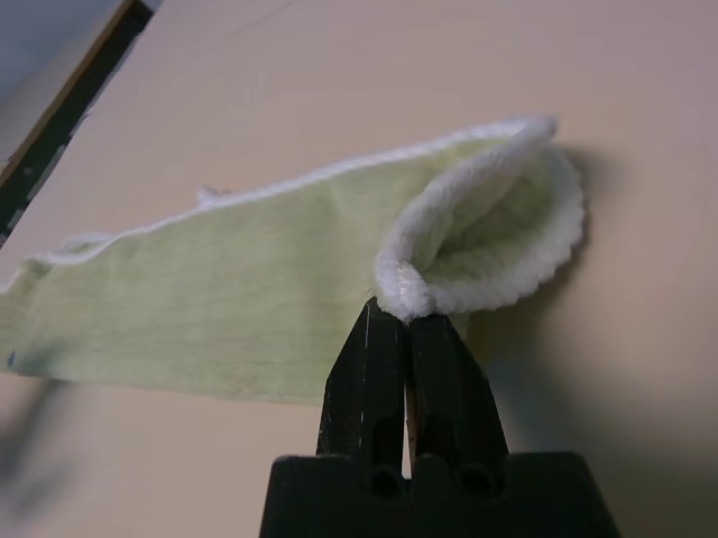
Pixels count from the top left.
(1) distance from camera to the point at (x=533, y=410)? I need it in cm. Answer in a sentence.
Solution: The depth of the point at (x=533, y=410) is 13.1 cm.
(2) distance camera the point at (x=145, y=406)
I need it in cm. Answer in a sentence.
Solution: The distance from the camera to the point at (x=145, y=406) comes out to 24.2 cm.
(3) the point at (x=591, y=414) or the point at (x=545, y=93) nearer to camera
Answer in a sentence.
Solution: Between the point at (x=591, y=414) and the point at (x=545, y=93), the one closer to the camera is the point at (x=591, y=414).
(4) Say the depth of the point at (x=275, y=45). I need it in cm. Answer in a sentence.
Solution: Measured from the camera, the point at (x=275, y=45) is 40.4 cm away.
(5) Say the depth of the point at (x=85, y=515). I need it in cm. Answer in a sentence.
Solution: The camera sees the point at (x=85, y=515) at a depth of 22.5 cm.
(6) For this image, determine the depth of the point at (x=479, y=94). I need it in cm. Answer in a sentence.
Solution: Relative to the camera, the point at (x=479, y=94) sits at a depth of 21.3 cm.
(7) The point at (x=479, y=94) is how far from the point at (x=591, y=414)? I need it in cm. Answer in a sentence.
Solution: A string stretched from the point at (x=591, y=414) to the point at (x=479, y=94) would measure 15.6 cm.
